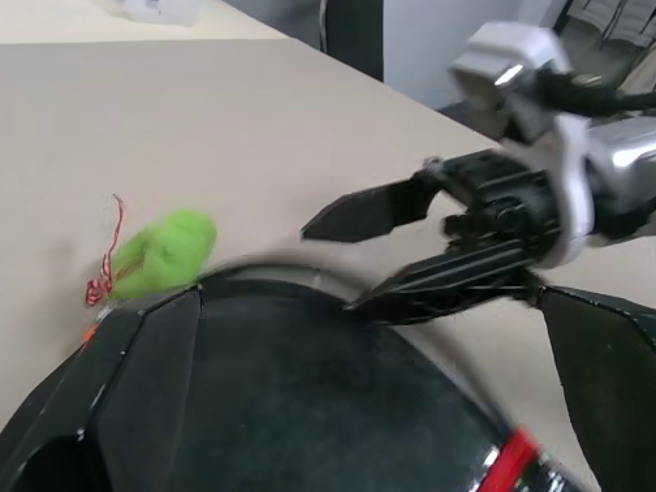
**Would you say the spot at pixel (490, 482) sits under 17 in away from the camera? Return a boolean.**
true

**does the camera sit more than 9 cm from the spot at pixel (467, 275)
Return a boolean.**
true

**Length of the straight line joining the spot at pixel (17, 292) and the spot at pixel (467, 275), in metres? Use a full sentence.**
Going straight from the spot at pixel (17, 292) to the spot at pixel (467, 275) covers 0.199 m.

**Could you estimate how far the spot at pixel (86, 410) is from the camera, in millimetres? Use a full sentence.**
The z-distance from the camera to the spot at pixel (86, 410) is 60 mm.

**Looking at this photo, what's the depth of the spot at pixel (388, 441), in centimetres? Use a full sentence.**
Relative to the camera, the spot at pixel (388, 441) sits at a depth of 21.1 cm.

